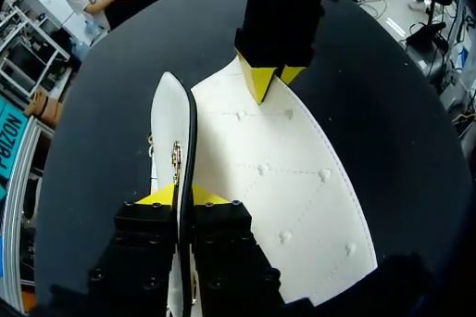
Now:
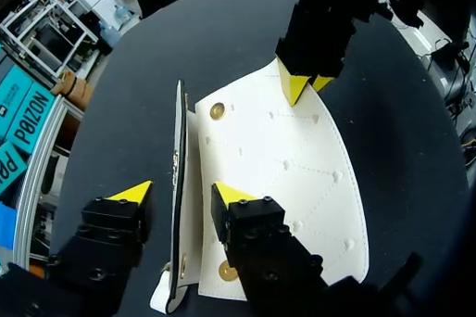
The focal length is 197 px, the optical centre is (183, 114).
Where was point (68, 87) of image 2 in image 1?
[39, 107]
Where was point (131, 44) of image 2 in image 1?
[99, 57]
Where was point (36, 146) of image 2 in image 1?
[13, 171]
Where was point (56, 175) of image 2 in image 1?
[36, 198]
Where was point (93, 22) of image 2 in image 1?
[65, 39]
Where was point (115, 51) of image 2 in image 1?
[83, 64]
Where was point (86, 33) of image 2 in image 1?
[58, 51]
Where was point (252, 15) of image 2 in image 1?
[214, 17]
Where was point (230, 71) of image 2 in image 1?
[191, 78]
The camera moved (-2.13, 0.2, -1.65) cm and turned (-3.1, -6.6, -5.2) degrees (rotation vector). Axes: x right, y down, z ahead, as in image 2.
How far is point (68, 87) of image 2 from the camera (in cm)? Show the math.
Match in image 1: (39, 107)
Lens distortion: too large to triangulate
Depth by eye ≈ 88.7 cm
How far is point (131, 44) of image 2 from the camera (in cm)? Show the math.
Match in image 1: (99, 57)
Lens distortion: too large to triangulate
Depth by eye ≈ 56.6 cm
